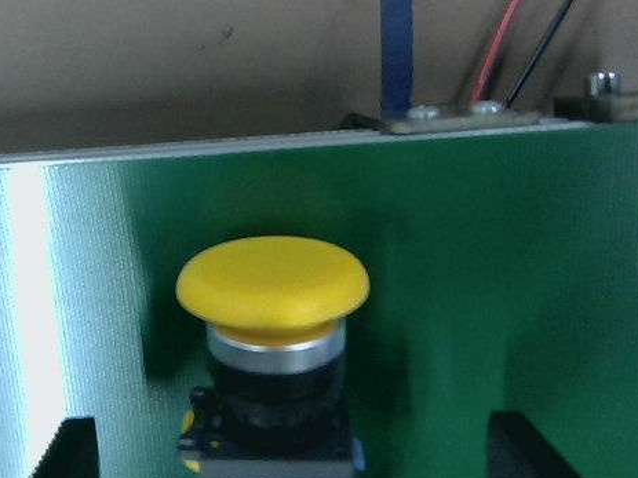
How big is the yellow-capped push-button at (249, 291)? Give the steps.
True size ≈ 4.1 cm
Edges: (177, 291), (368, 291)
Apparent size = 368 - 177 = 191 px
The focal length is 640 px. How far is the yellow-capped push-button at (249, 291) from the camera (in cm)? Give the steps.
Depth = focal length * true size / apparent size = 640 * 4.1 / 191 = 13.7 cm
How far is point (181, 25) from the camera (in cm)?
21.5
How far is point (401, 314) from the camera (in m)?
0.15
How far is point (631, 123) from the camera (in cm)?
14.0
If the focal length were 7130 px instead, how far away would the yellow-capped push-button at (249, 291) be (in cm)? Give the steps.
Depth = focal length * true size / apparent size = 7130 * 4.1 / 191 = 153.1 cm
